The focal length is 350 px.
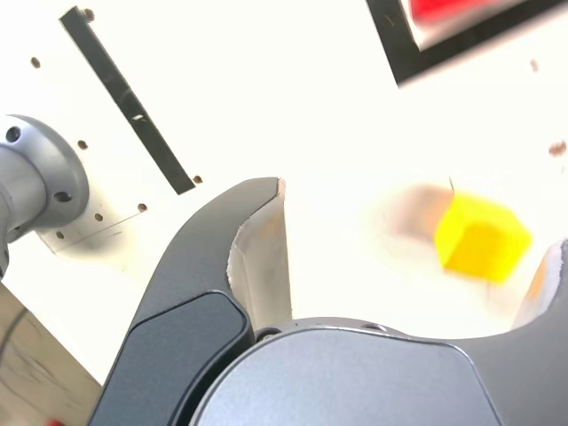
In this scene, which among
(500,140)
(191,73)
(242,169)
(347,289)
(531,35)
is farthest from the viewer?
(347,289)

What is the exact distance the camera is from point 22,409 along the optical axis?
6.961 feet

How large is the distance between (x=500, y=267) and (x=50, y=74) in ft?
1.156

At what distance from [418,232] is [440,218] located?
19 mm

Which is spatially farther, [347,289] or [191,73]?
[347,289]

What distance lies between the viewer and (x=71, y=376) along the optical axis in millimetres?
1847

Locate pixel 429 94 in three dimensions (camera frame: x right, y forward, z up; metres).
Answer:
(0.094, 0.219, 0.075)

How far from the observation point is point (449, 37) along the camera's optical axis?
0.202 m

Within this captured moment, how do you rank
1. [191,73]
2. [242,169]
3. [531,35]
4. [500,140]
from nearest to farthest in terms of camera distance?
[531,35], [500,140], [191,73], [242,169]

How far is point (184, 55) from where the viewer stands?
23.8cm

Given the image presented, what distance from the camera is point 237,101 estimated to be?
0.246 m

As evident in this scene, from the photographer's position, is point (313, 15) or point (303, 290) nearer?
point (313, 15)

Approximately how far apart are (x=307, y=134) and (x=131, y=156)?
147 mm

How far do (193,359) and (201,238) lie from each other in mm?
34

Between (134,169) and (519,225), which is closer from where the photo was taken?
(519,225)

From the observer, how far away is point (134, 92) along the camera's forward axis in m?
0.258

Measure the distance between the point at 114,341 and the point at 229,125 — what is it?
31.3 centimetres

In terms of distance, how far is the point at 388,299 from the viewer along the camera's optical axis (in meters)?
0.300

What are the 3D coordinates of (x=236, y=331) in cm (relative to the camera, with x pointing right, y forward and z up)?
(-0.9, 6.6, -2.3)

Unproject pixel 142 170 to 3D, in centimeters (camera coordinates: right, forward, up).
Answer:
(-11.6, 28.9, 3.6)

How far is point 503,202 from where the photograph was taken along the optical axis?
0.788 ft

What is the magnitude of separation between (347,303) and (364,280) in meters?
0.030

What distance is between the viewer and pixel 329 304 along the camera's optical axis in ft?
1.037
